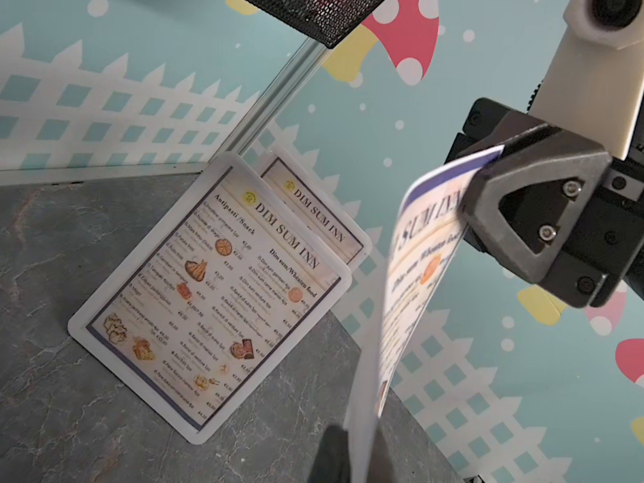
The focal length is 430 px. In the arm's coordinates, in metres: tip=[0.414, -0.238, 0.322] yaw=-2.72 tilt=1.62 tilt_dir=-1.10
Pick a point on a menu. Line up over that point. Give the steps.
Menu: at (233, 281)
Going straight down, the gripper lands: below the image
Error right in the image ≈ 0.016 m
Error up in the image ≈ 0.279 m
Image right, in the arm's axes = (cos(yaw), sin(yaw)) = (cos(-2.72), sin(-2.72)) = (-0.912, -0.409)
Image up, in the arm's axes = (-sin(yaw), cos(yaw)) = (0.409, -0.912)
Move = error right × image right + error up × image up = 0.016 × (-0.912, -0.409) + 0.279 × (0.409, -0.912) = (0.100, -0.261) m
Target = tip + move = (0.414, -0.238) + (0.100, -0.261) = (0.514, -0.499) m
Distance to move = √(0.100² + (-0.261)²) = 0.280 m
Lined up before moving (within 0.02 m)? 0.280 ≥ 0.02, so no
